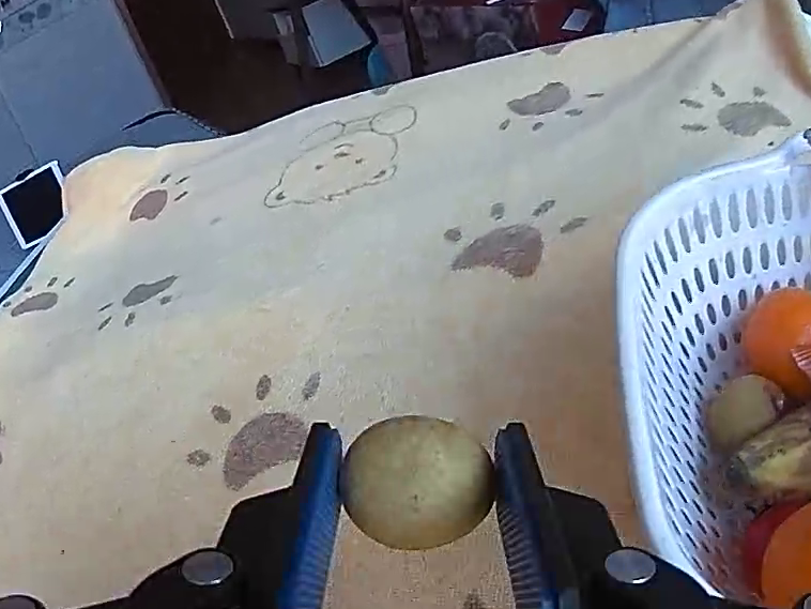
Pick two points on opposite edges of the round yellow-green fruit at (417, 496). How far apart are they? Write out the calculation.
Actual size ≈ 2.5 cm
Opposite edges: (417, 415), (417, 549)
Size in the image = 549 - 415 = 134 px
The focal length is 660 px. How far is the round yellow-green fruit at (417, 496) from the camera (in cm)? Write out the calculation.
Distance from the camera = focal length · actual size / size in the image = 660 · 2.5 / 134 = 12.3 cm
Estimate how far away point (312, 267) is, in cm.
37.0
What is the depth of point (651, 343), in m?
0.180
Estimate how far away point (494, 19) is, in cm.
156.9
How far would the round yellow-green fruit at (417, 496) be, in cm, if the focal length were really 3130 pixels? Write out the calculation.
Distance from the camera = focal length · actual size / size in the image = 3130 · 2.5 / 134 = 58.4 cm
